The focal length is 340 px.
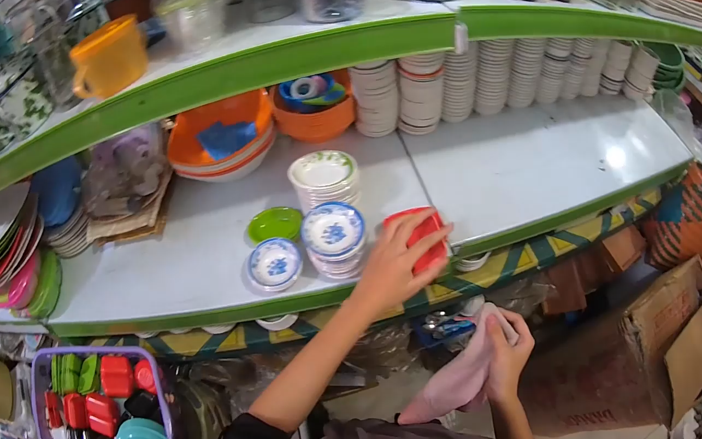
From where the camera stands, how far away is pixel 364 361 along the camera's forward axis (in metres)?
0.878

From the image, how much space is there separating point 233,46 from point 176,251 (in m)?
0.435

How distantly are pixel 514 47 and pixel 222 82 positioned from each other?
23.62 inches

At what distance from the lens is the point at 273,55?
29.5 centimetres

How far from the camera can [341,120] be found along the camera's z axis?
656 mm

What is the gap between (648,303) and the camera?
1.698 feet

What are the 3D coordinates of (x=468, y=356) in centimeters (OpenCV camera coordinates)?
(16.4, 19.7, 42.9)

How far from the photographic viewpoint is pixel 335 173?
50.2cm

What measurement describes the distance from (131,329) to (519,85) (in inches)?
39.49

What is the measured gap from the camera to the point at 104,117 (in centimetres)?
29.2

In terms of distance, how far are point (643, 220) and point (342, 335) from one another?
0.943 metres

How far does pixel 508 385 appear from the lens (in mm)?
374

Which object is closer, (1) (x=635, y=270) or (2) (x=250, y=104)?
(2) (x=250, y=104)

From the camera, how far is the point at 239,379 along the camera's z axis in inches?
30.18

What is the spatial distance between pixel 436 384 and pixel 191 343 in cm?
50.0

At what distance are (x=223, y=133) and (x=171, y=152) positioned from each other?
126 millimetres

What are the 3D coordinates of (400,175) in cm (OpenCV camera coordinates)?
(9.7, -8.7, 65.6)

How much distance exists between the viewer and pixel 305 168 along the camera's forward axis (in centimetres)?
50.7

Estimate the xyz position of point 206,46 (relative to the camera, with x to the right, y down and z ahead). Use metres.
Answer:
(-0.161, -0.186, 0.310)
